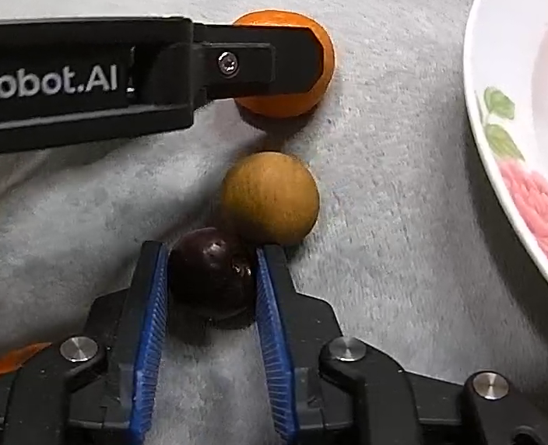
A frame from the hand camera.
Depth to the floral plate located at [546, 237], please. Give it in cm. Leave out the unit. 9.8
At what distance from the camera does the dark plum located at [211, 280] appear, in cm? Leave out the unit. 11.9
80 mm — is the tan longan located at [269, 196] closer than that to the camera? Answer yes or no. No.
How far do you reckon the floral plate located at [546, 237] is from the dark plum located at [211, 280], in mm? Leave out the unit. 81
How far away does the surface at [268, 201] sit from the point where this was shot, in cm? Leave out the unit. 12.3
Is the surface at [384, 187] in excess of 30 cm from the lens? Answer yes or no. No.
